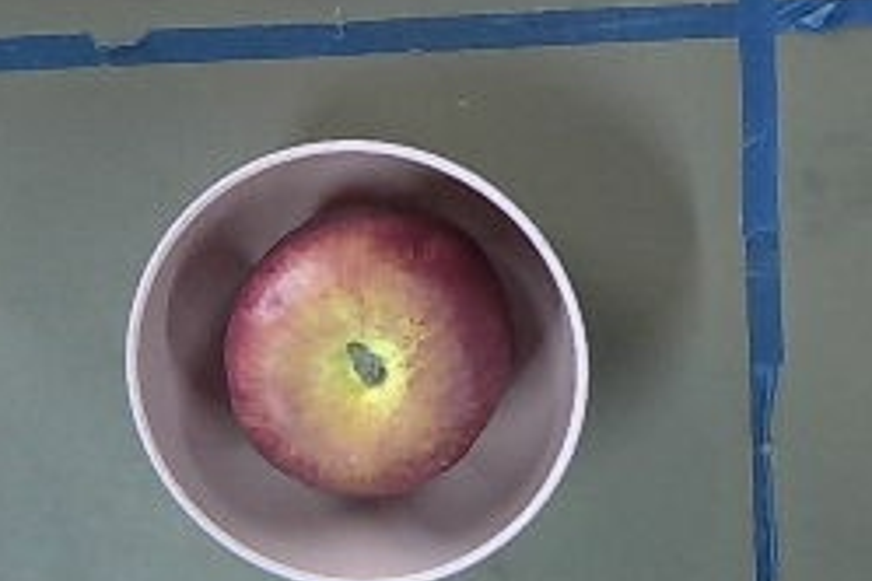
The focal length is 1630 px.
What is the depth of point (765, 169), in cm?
46.0
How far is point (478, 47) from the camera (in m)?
0.46
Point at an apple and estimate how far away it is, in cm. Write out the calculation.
Position in the image: (369, 337)
Opposite edges: (302, 480), (433, 217)
Apparent size = sqrt((433 - 302)^2 + (480 - 217)^2) = 294 px
True size ≈ 7.4 cm
Distance from the camera = focal length * true size / apparent size = 1630 * 7.4 / 294 = 41.0 cm
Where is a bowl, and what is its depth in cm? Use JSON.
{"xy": [309, 537], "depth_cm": 43.5}
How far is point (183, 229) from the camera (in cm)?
41.7
